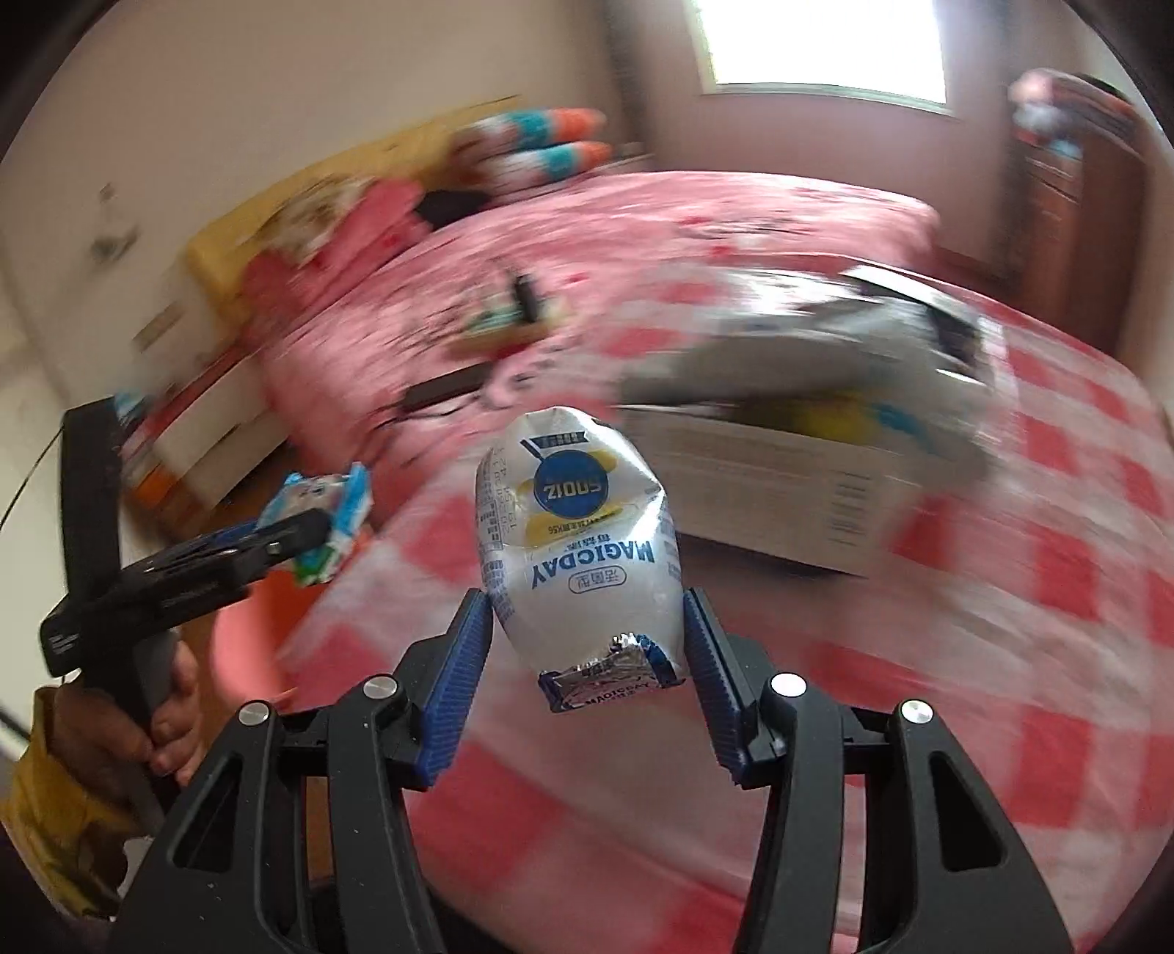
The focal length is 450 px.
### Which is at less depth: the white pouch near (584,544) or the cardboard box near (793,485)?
white pouch

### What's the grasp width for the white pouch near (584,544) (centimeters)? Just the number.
5.3

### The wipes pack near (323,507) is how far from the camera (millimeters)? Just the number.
206

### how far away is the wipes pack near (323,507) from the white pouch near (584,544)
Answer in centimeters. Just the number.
16.7

